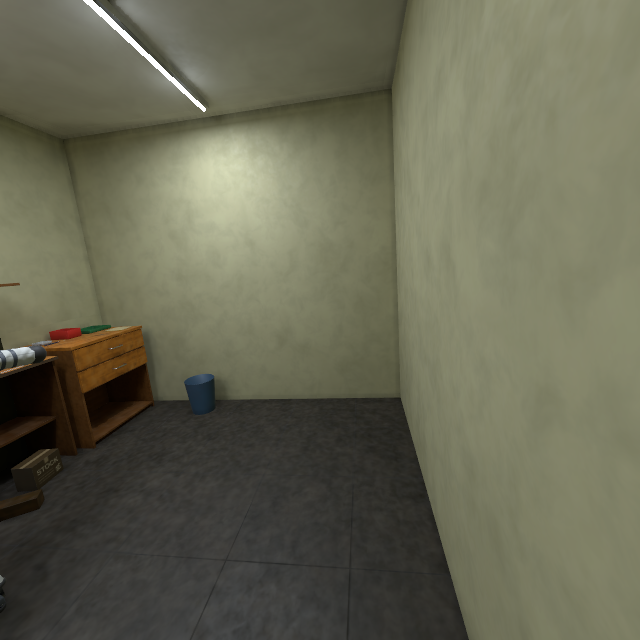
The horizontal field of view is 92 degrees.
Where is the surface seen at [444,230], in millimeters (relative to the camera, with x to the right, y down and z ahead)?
(432, -311, 1061)

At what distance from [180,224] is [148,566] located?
2.427m

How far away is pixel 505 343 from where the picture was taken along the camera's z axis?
2.106 feet

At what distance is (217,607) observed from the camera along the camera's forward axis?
1169mm

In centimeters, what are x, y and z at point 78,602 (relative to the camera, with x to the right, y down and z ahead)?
(-96.9, 113.4, 122.7)

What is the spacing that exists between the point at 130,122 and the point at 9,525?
2.864 metres

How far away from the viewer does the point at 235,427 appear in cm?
247.6

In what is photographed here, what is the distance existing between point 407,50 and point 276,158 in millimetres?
1231

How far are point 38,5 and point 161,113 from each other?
3.408 feet

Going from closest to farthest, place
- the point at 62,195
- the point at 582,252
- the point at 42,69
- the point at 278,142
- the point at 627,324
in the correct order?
the point at 627,324 → the point at 582,252 → the point at 42,69 → the point at 278,142 → the point at 62,195

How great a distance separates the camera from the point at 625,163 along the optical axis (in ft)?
1.096

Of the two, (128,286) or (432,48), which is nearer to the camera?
(432,48)

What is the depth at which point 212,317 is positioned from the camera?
112.62 inches

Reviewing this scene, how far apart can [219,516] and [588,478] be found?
66.47 inches

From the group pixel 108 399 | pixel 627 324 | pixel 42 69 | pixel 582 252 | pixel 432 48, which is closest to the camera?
pixel 627 324

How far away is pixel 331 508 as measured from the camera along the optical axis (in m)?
1.593

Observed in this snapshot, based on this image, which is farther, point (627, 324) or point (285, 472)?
point (285, 472)

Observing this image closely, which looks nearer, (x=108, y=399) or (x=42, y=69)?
(x=42, y=69)

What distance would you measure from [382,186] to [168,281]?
2.078 metres

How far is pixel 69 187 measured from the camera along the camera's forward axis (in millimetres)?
2754

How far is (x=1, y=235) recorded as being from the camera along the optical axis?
2213mm

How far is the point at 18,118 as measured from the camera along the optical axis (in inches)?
91.17

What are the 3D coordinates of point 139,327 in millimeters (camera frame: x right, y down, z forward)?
(-1670, 69, 2827)
